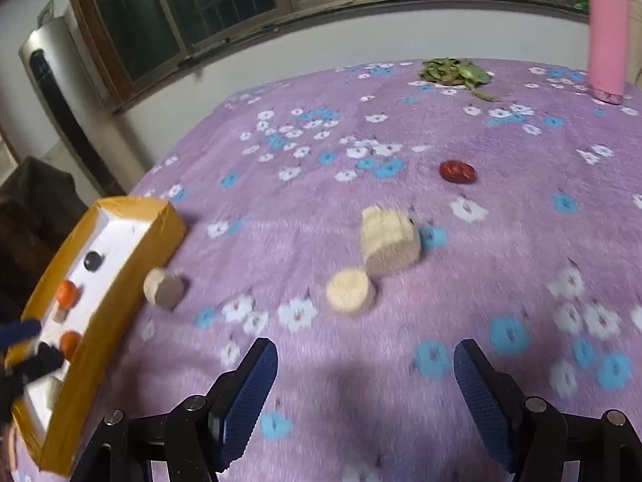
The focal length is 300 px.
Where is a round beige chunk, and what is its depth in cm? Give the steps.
Location: (350, 288)
Edges: (328, 302), (370, 281)
Size in the image = √((370 - 328)² + (302 - 281)²) = 47 px
Actual size ≈ 2.7 cm
Depth = focal length · actual size / size in the image = 300 · 2.7 / 47 = 17.2 cm
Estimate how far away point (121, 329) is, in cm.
20.5
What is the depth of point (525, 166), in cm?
22.7
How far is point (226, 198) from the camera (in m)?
0.296
